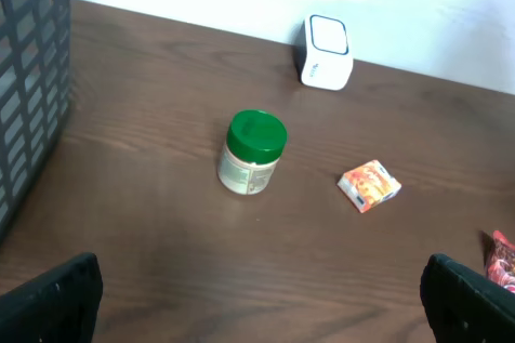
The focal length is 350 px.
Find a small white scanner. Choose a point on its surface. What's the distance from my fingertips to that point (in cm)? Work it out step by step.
Where the fingertips would meet: pixel (256, 273), depth ≈ 9.5 cm
Small white scanner: pixel (322, 41), depth ≈ 60.5 cm
Forward = object depth − fingertip depth = 60.5 − 9.5 = 51.0 cm
Right of the fingertips ≈ 11.0 cm
Down from the fingertips ≈ -21.9 cm
Straight-line distance = √(forward² + right² + down²) = √(51.0² + 11.0² + (-21.9)²) = 56.6 cm
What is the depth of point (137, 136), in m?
0.44
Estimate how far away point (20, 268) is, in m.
0.31
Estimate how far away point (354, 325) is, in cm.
35.6
